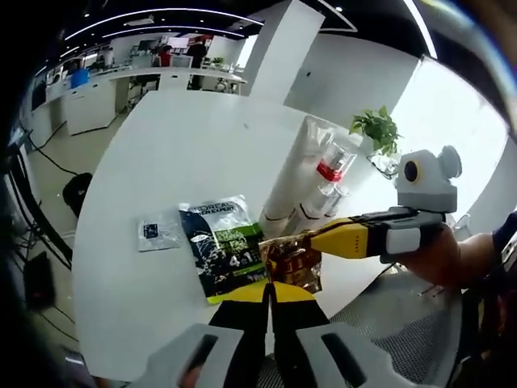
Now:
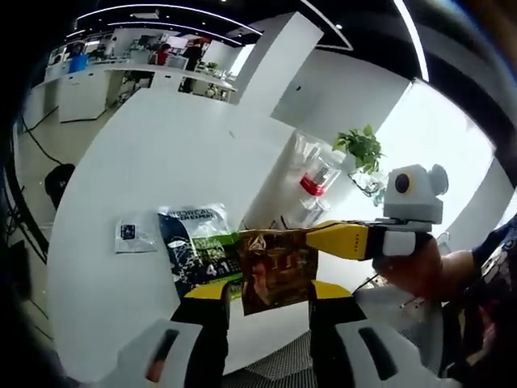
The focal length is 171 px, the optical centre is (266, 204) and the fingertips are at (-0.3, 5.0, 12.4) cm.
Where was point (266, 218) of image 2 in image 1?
[285, 207]
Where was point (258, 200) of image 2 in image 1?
[275, 189]
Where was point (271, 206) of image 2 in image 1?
[289, 195]
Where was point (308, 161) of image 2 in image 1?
[323, 147]
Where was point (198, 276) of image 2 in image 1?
[222, 267]
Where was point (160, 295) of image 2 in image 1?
[185, 289]
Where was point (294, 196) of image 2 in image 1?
[311, 183]
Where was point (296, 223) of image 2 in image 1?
[315, 210]
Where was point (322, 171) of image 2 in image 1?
[338, 156]
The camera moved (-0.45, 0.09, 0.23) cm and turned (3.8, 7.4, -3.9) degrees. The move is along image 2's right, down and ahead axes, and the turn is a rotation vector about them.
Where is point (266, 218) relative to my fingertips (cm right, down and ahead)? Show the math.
In image 1: (285, 207)
Lens distortion: small
Corrected for the turn = (285, 207) rotated by (-3.8, -7.4, 3.9) degrees = (262, 219)
Shift in x = 262 - 266 = -4 px, too small to triangulate
Depth by eye ≈ 22.9 cm
Right of the camera = (x - centre x) * depth / focal length = (266 - 266) * 22.9 / 171 = 0.0 cm
Down from the camera = (y - centre y) * depth / focal length = (218 - 204) * 22.9 / 171 = 1.9 cm
From the fingertips = (right, down, depth) - fingertips = (0.0, 1.9, 22.9) - (-0.3, 5.0, 12.4) = (0.3, -3.1, 10.5) cm
Between the fingers? no
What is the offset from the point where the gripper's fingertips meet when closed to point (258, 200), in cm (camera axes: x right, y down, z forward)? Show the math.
In image 1: (275, 189)
Lens distortion: small
Corrected for the turn = (275, 189) rotated by (-3.8, -7.4, 3.9) degrees = (254, 200)
Shift in x = 254 - 258 = -4 px, too small to triangulate
Depth by eye ≈ 22.0 cm
Right of the camera = (x - centre x) * depth / focal length = (258 - 266) * 22.0 / 171 = -1.0 cm
Down from the camera = (y - centre y) * depth / focal length = (200 - 204) * 22.0 / 171 = -0.5 cm
From the fingertips = (right, down, depth) - fingertips = (-1.0, -0.5, 22.0) - (-0.3, 5.0, 12.4) = (-0.7, -5.5, 9.6) cm
Between the fingers? no
